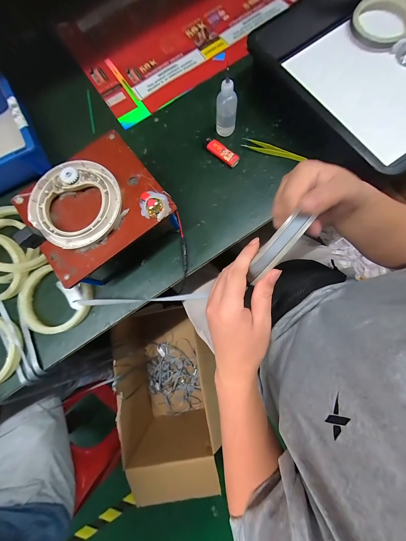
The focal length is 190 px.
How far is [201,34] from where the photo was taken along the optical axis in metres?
0.447

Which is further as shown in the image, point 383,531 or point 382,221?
point 382,221

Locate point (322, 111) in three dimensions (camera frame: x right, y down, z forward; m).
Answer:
(0.197, -0.262, 0.312)

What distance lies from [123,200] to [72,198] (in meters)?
0.083

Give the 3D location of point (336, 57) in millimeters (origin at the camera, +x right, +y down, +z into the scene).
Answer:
(302, -484, 431)

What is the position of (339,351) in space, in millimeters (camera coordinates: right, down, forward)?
(165, 98, 228)

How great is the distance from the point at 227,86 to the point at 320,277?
385 millimetres

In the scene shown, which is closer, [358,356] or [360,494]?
[360,494]

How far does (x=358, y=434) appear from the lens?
0.161 meters

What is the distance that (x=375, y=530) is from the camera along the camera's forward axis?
119 millimetres

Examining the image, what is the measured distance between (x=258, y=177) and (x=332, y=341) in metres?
0.314

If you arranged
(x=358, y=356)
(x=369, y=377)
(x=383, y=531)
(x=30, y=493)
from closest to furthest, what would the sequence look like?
(x=383, y=531) < (x=369, y=377) < (x=358, y=356) < (x=30, y=493)

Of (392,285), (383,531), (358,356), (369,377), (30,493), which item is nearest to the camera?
(383,531)

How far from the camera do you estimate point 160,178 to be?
390mm

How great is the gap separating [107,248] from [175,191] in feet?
0.616

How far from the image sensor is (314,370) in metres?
0.242

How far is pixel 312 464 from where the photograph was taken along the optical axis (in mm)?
172

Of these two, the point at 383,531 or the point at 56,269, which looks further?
the point at 56,269

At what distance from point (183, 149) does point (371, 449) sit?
0.498m

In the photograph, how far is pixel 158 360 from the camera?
1.020 meters

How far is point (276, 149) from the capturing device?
1.234 feet

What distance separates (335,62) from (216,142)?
0.358 m

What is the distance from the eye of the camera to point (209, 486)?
0.655m
